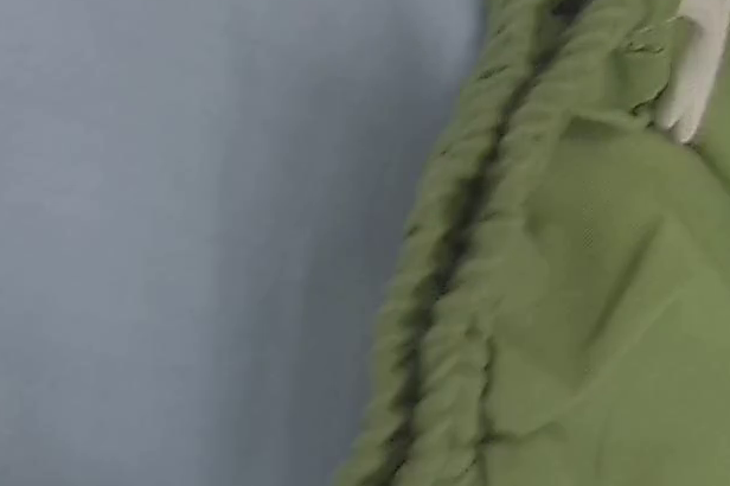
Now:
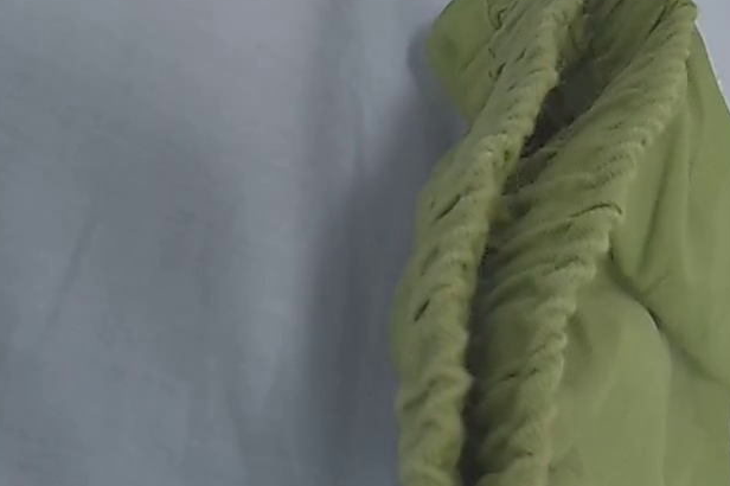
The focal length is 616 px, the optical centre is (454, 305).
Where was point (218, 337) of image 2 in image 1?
[14, 344]
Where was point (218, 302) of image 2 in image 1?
[8, 296]
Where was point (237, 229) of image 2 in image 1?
[30, 190]
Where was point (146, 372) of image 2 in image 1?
out of view
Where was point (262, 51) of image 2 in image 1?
out of view
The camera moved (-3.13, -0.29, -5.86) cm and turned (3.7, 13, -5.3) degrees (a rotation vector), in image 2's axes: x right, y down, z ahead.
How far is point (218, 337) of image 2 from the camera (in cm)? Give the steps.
In image 1: (14, 344)
Lens distortion: too large to triangulate
Depth ~ 11.8 cm
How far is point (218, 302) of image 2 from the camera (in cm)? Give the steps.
In image 1: (8, 296)
Lens distortion: too large to triangulate
Depth ~ 11.8 cm
